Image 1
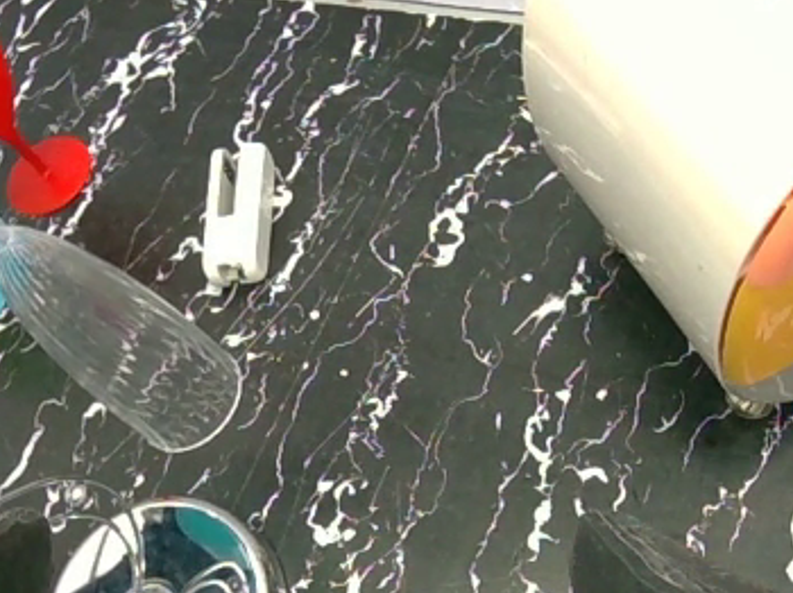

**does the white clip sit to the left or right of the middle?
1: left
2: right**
1

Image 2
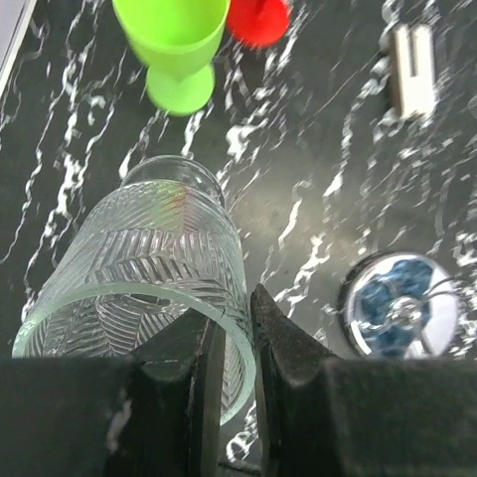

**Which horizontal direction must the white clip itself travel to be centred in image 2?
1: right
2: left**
2

